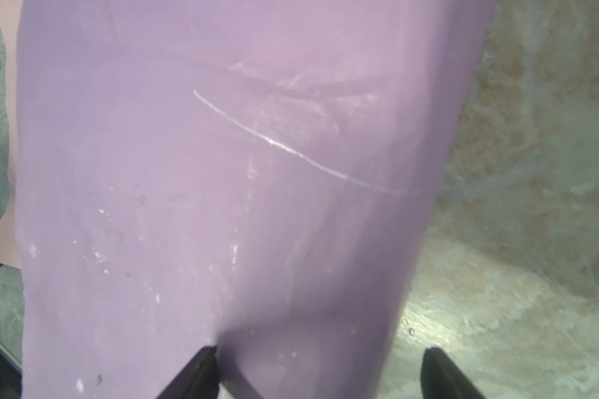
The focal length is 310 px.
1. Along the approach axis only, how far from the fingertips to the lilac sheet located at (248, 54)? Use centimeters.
The lilac sheet located at (248, 54) is 1.2 centimeters ahead.
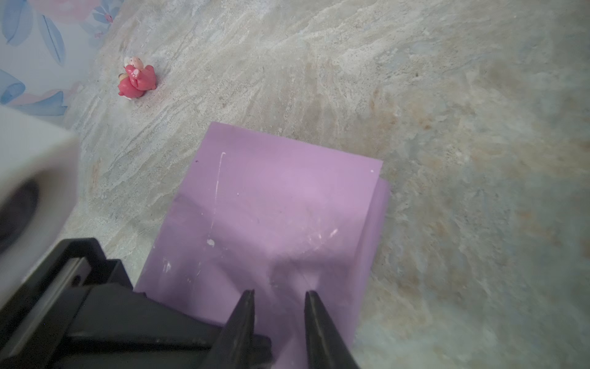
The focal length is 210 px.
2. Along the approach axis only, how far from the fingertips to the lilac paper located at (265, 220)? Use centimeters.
The lilac paper located at (265, 220) is 3.4 centimeters ahead.
